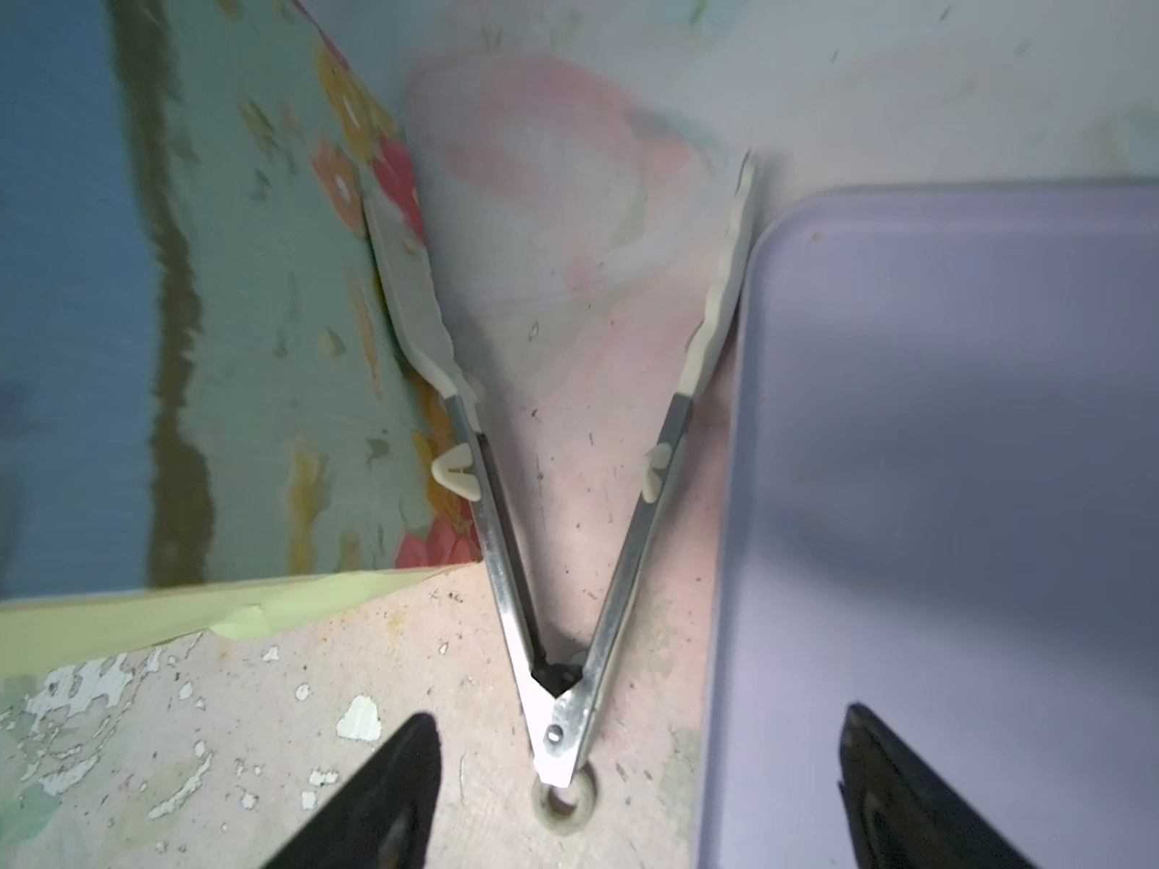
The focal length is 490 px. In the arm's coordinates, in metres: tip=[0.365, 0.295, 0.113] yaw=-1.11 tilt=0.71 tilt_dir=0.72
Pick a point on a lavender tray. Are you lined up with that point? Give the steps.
Lavender tray: at (1015, 489)
Where the gripper would land if lowered vertically: (681, 654)
Offset right in the picture ~ 0.118 m
Offset up in the picture ~ 0.054 m
Picture right, in the arm's axes = (cos(yaw), sin(yaw)) = (cos(-1.11), sin(-1.11)) = (0.445, -0.896)
Picture up, in the arm's axes = (-sin(yaw), cos(yaw)) = (0.896, 0.445)
Move = offset right * picture right + offset up * picture up = 0.118 * (0.445, -0.896) + 0.054 * (0.896, 0.445) = (0.101, -0.082) m
Target = tip + move = (0.365, 0.295) + (0.101, -0.082) = (0.466, 0.213) m
Distance to move = sqrt(0.101**2 + (-0.082)**2) = 0.130 m
Lined up (within 0.02 m)? 0.130 >= 0.02, so no
